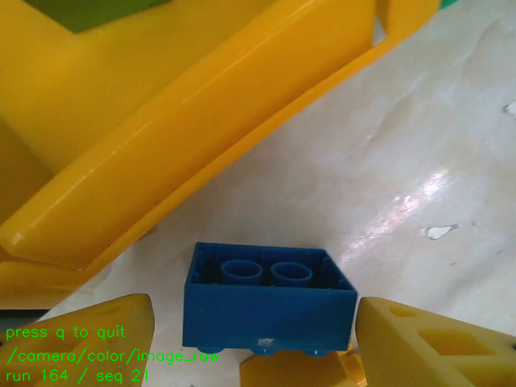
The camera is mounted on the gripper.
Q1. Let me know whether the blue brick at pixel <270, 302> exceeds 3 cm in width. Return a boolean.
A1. true

